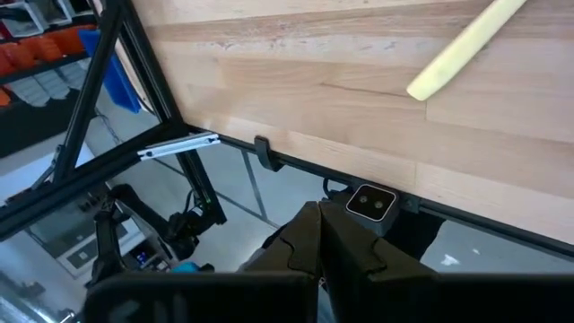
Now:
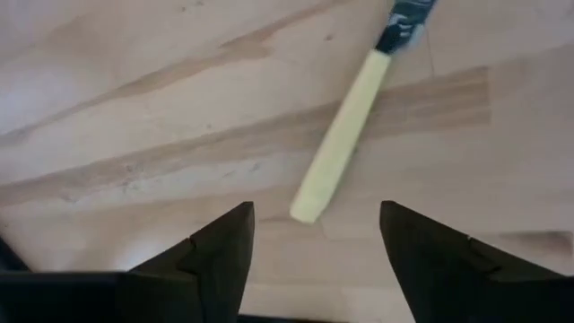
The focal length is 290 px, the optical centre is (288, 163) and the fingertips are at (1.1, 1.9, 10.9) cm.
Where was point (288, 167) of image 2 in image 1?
[419, 51]
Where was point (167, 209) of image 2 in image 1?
[301, 68]
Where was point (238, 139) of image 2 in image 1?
[386, 17]
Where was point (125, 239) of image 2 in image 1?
[257, 87]
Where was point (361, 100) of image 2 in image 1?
out of view
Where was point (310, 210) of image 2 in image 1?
[425, 89]
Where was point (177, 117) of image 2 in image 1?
out of view
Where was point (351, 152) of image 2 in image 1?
[479, 48]
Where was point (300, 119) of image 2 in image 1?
[448, 10]
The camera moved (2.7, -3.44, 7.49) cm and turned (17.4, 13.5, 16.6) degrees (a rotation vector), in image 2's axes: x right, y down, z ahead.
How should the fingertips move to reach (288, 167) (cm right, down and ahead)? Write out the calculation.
In image 1: (419, 51)
Lens distortion: small
Without the rotation = (419, 51) rotated by (-17.4, -13.5, -16.6) degrees = (317, 128)
Disparity in y = 128 − 167 = -39 px
Pixels from centre = 128 − 163 = -35 px
Depth = (focal length × move down − pixels from centre × move ahead) / disparity = (290 × (-3.44) − (-35) × 7.49) / (-39) = (-997.6 − (-262.15)) / (-39) = -735.45 / (-39) = 18.9 cm
Right of the camera = (x − centre x) × depth / focal length = (288 − 288) × 18.9 / 290 = 0.0 cm
Down from the camera = (y − centre y) × depth / focal length = (167 − 163) × 18.9 / 290 = 0.3 cm
From the fingertips = (right, down, depth) − fingertips = (0.0, 0.3, 18.9) − (1.1, 1.9, 10.9) = (-1.1, -1.6, 8.0) cm
If I closed now, would that point be between the fingertips? no
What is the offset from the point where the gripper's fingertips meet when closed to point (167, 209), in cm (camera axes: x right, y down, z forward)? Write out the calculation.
In image 1: (301, 68)
Lens distortion: small
Without the rotation = (301, 68) rotated by (-17.4, -13.5, -16.6) degrees = (219, 167)
Disparity in x = 219 − 167 = 52 px
Pixels from centre = 219 − 288 = -69 px
Depth = (focal length × move right − pixels from centre × move ahead) / disparity = (290 × 2.7 − (-69) × 7.49) / 52 = (783 − (-516.81)) / 52 = 1299.81 / 52 = 25.0 cm
Right of the camera = (x − centre x) × depth / focal length = (167 − 288) × 25.0 / 290 = -10.4 cm
Down from the camera = (y − centre y) × depth / focal length = (209 − 163) × 25.0 / 290 = 4.0 cm
From the fingertips = (right, down, depth) − fingertips = (-10.4, 4.0, 25.0) − (1.1, 1.9, 10.9) = (-11.5, 2.1, 14.1) cm
If I closed now, would that point be between the fingertips? no
